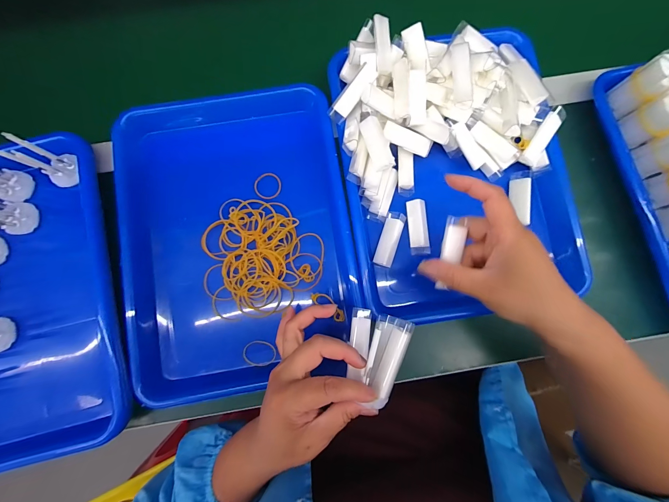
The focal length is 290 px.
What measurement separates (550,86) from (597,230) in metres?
0.196

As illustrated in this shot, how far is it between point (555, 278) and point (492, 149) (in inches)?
7.02

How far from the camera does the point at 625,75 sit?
0.327 metres

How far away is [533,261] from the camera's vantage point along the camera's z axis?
0.713 feet

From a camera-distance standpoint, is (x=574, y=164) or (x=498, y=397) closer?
(x=498, y=397)

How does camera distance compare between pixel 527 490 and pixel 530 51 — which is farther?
pixel 530 51

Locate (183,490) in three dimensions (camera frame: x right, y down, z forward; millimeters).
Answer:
(-138, 219, 262)

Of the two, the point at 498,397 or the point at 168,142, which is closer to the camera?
the point at 498,397

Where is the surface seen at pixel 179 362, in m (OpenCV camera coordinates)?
(-0.174, 0.126, 0.322)

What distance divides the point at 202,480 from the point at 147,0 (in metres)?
2.392

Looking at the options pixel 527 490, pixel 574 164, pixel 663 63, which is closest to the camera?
pixel 527 490

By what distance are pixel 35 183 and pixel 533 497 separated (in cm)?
57.3

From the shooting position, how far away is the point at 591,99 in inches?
13.60

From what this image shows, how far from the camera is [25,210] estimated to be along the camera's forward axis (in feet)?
1.053

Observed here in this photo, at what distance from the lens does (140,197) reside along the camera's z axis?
0.335 metres

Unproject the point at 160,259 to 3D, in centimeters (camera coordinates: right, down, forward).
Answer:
(-20.4, 1.0, 33.6)

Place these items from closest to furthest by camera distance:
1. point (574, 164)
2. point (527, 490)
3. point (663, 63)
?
point (527, 490) → point (663, 63) → point (574, 164)

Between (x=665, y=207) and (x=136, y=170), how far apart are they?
0.613m

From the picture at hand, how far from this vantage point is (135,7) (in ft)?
4.877

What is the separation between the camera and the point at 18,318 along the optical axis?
307 millimetres

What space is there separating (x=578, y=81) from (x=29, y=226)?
0.672m

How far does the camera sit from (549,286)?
0.218m

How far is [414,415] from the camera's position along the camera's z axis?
0.326 m
